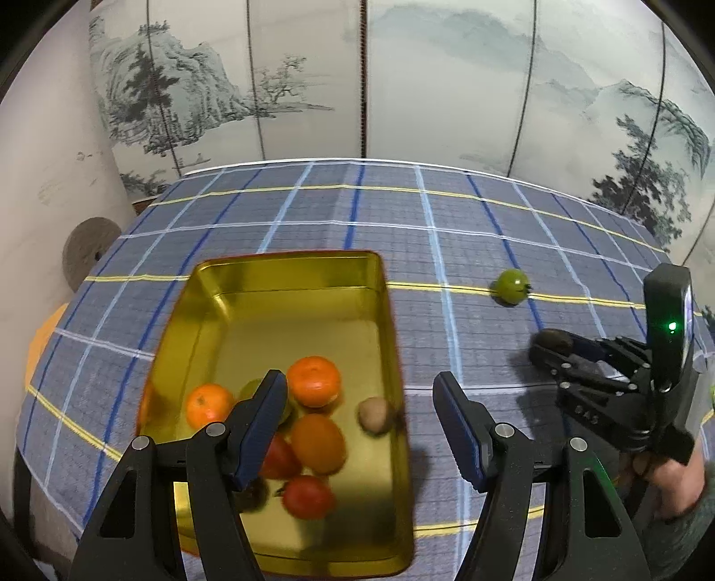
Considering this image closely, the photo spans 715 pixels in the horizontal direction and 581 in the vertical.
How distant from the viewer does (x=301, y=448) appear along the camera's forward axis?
14.9 centimetres

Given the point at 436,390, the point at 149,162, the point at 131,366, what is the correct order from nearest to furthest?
the point at 436,390
the point at 131,366
the point at 149,162

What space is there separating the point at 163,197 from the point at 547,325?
70.5 cm

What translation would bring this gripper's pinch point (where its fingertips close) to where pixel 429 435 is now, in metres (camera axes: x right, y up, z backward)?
(0.052, -0.062, -0.049)

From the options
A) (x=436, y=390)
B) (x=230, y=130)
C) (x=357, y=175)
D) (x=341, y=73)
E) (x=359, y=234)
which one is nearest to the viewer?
(x=436, y=390)

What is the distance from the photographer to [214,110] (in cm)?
83.0

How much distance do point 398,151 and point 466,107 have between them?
0.268 metres

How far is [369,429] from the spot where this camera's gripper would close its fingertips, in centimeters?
6.2

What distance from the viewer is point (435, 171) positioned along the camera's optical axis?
474mm

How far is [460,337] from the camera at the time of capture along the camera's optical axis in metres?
0.234

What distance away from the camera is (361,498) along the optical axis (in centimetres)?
15.0

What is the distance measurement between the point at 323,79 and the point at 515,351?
0.906 meters

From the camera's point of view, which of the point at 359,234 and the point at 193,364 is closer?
the point at 193,364

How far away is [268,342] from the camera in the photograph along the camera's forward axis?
0.230 m

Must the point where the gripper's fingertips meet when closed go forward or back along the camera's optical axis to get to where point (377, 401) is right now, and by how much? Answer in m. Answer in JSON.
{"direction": "forward", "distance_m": 0.045}

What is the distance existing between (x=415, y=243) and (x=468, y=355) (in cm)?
15.5

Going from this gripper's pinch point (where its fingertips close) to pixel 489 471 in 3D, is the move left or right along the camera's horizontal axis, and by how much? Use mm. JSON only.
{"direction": "right", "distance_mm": 38}

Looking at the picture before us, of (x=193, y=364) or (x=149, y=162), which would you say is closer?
(x=193, y=364)

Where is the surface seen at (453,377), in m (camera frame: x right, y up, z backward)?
(0.040, -0.032, -0.108)

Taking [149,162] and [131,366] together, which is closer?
[131,366]

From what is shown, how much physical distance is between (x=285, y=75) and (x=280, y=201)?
0.712 meters

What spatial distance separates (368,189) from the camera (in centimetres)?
41.6

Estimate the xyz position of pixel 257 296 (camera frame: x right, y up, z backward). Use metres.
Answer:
(-0.101, 0.006, -0.262)

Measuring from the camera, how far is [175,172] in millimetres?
1054

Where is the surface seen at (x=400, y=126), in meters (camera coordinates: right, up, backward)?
(0.129, 0.539, -0.710)

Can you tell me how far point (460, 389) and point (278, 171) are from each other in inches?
20.32

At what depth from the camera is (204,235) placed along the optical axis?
1.123 ft
